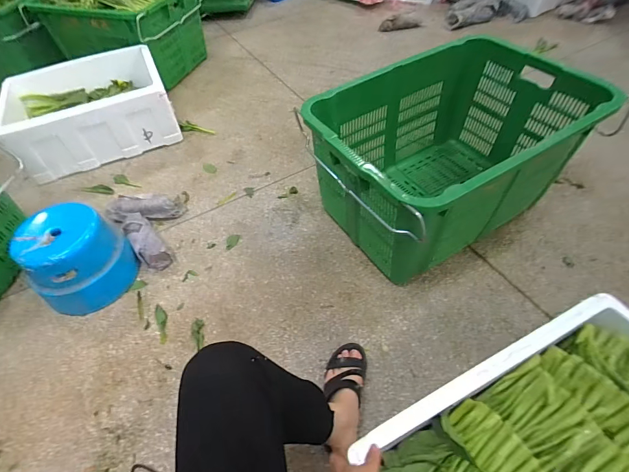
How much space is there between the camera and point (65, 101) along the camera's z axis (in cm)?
151.3

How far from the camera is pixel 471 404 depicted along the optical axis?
1.991ft

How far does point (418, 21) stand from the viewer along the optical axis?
2.030m

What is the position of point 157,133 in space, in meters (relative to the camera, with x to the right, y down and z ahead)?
(-0.624, -0.407, 1.412)

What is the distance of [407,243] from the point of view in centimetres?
84.4

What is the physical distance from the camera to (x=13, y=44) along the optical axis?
1640 mm

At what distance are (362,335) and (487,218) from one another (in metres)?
0.456

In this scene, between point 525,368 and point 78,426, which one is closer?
point 525,368

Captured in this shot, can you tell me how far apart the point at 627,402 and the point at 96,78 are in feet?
6.379

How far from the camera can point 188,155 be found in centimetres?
142.5

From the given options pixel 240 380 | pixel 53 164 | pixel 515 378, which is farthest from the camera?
pixel 53 164

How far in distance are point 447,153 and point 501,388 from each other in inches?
36.85

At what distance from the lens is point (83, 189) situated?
4.227ft

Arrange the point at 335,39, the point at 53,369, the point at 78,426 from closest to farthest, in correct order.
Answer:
the point at 78,426 → the point at 53,369 → the point at 335,39

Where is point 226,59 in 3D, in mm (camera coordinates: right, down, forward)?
(-474, -946, 1929)

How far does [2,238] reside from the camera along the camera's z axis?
0.996 meters

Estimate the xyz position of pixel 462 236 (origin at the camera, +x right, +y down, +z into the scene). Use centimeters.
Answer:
(39.5, 0.1, 98.0)

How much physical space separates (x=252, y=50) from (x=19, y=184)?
1325mm

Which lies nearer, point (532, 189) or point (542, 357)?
point (542, 357)

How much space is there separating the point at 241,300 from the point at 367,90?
0.685 metres

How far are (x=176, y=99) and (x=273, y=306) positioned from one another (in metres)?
1.260

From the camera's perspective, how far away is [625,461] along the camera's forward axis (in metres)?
0.523

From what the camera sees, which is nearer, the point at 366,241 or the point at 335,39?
the point at 366,241
